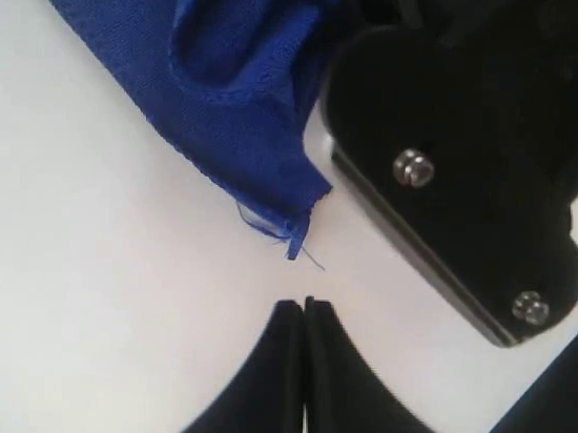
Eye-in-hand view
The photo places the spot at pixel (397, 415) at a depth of 2.9 inches.
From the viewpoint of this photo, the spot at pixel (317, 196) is 9.2 inches away.
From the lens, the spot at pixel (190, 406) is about 9.2 inches away.
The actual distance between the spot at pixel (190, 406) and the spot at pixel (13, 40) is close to 6.5 inches.
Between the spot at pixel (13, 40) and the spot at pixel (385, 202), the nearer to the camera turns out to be the spot at pixel (385, 202).
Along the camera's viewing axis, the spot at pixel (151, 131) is 8.4 inches out.
